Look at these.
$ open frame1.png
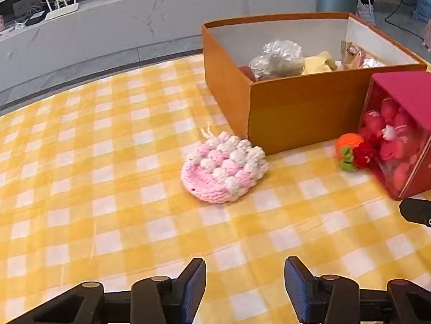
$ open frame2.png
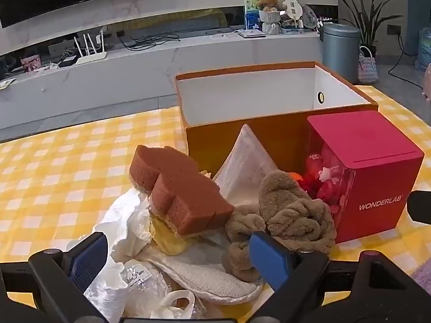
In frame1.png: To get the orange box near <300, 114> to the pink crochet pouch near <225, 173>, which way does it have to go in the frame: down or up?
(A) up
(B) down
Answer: (B) down
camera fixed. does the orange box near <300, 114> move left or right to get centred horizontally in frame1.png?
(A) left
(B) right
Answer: (A) left
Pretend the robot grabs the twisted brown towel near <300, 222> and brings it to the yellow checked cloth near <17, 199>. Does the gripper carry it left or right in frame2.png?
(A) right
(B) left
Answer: (B) left
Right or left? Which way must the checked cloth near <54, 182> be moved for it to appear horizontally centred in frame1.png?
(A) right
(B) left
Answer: (A) right
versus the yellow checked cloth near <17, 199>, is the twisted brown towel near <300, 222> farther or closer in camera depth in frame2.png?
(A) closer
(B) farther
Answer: (A) closer
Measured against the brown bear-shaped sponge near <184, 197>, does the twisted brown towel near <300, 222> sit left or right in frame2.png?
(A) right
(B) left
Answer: (A) right
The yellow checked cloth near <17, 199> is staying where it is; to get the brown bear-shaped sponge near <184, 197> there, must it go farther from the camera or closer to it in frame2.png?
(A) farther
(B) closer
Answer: (A) farther
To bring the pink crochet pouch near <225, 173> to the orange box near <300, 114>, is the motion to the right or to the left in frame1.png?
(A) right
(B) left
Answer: (A) right
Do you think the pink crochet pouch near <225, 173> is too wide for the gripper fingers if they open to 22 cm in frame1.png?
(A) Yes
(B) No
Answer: (B) No
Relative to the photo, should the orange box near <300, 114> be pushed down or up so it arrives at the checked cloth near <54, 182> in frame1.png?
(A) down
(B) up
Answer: (A) down
